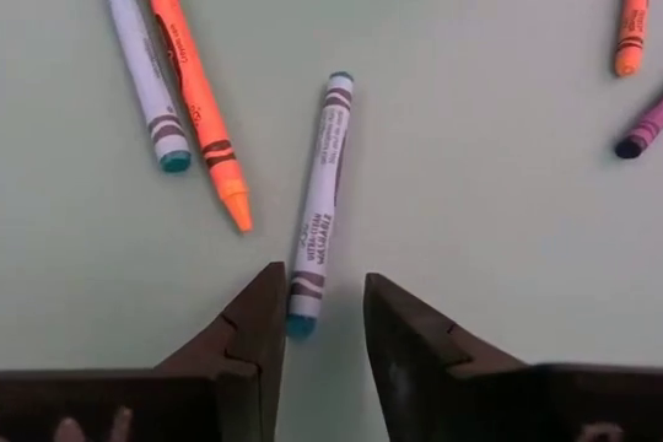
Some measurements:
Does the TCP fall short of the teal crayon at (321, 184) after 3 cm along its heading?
No
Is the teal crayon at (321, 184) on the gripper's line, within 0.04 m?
Yes
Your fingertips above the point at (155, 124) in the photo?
No
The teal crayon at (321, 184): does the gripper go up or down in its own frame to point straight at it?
Up
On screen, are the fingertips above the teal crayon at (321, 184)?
No
